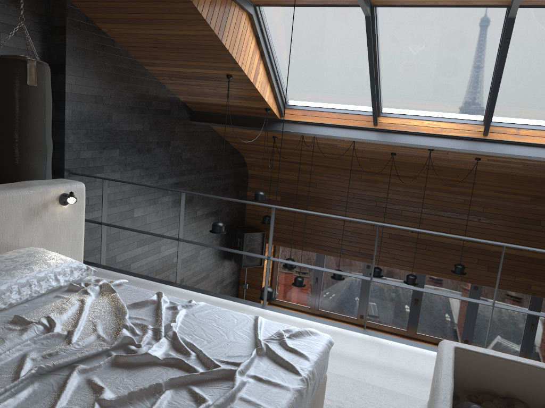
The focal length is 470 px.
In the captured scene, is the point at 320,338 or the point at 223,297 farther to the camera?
the point at 223,297

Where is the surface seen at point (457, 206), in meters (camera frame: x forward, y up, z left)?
(7.87, -0.06, -3.08)

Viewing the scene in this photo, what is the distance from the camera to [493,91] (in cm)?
504

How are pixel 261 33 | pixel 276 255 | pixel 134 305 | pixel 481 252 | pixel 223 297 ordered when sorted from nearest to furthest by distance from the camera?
1. pixel 134 305
2. pixel 223 297
3. pixel 261 33
4. pixel 481 252
5. pixel 276 255

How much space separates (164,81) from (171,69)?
18.0 inches

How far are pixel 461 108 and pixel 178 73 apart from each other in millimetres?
3440

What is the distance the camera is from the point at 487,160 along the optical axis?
20.7ft

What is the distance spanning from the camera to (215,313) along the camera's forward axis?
2503 mm

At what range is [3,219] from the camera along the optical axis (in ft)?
9.09

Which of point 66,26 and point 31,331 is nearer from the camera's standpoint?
point 31,331

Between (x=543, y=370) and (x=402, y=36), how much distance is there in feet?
12.4

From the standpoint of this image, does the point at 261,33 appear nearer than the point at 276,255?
Yes

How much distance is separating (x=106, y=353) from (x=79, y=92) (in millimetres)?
3659

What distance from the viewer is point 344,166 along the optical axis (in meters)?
8.05

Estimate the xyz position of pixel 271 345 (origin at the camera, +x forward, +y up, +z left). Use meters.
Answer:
(2.21, -0.67, 0.01)

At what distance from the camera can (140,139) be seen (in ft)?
19.6

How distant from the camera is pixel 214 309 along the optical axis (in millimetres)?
2541

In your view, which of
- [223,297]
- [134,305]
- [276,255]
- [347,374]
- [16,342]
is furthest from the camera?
[276,255]

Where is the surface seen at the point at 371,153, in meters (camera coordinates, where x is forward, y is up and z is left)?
(7.07, 0.75, -1.49)

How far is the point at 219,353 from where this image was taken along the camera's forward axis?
6.87ft

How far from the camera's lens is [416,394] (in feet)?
10.00

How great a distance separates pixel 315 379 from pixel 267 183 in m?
7.11

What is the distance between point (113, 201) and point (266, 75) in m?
2.43
